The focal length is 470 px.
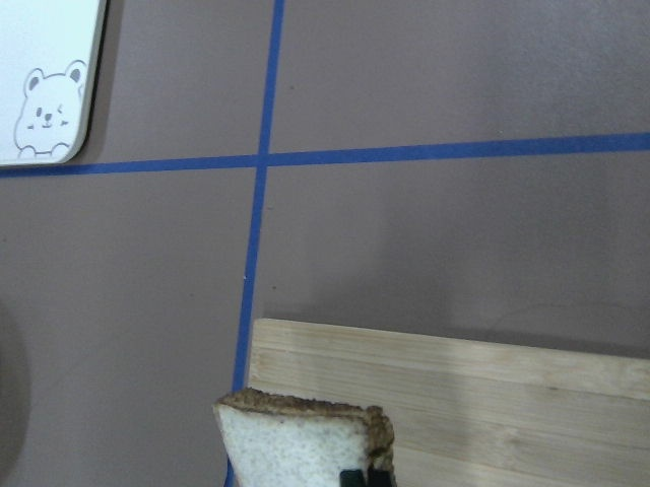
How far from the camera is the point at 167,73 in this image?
43.6 centimetres

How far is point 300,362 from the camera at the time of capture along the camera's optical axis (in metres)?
0.319

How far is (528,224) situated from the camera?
0.933ft

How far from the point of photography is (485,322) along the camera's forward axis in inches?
11.30

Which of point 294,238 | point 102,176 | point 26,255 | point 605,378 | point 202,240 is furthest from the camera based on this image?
point 26,255

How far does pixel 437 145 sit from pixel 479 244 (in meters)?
0.073

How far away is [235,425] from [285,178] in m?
0.227

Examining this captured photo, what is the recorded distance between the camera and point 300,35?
14.82 inches

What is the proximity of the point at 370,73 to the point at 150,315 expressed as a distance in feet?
0.883

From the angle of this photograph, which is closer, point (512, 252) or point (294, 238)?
point (512, 252)

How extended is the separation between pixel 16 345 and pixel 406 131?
44.1 cm

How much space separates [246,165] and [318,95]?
0.264 ft

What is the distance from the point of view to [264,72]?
38.7cm

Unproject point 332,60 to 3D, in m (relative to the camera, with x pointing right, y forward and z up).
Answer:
(0.005, 0.360, 0.139)

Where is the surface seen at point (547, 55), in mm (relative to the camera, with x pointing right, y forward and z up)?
(138, 292, 117)

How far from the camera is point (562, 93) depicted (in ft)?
0.938

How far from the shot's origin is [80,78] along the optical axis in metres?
0.486

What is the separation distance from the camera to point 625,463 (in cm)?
23.2

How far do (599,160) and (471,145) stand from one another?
74 mm

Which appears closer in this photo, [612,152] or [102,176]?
[612,152]

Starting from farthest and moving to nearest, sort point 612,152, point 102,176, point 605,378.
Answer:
1. point 102,176
2. point 612,152
3. point 605,378

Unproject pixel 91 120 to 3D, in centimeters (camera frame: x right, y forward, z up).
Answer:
(-23.6, 47.3, 12.3)

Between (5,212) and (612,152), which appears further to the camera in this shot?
(5,212)
